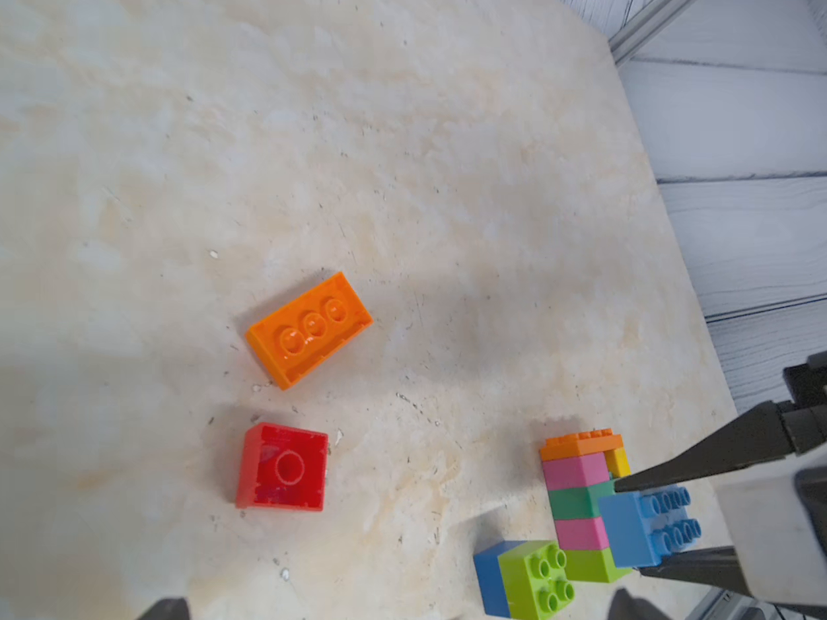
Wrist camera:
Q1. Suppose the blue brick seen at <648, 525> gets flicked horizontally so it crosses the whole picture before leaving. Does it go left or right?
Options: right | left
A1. left

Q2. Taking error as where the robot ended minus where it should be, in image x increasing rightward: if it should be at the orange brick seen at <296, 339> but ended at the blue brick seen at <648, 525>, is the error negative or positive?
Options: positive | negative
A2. positive

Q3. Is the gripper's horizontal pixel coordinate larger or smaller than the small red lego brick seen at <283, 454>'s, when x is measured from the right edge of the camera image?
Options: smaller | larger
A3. smaller

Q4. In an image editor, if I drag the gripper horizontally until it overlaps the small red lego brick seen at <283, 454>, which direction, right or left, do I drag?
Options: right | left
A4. left

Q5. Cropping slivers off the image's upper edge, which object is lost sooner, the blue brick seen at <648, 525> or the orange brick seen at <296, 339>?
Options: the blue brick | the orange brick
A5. the orange brick

